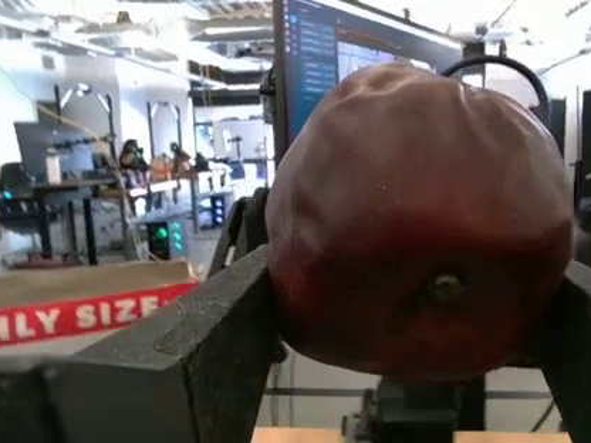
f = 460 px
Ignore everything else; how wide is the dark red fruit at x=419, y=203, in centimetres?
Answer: 5.4 cm
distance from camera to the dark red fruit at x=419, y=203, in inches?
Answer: 2.9 in
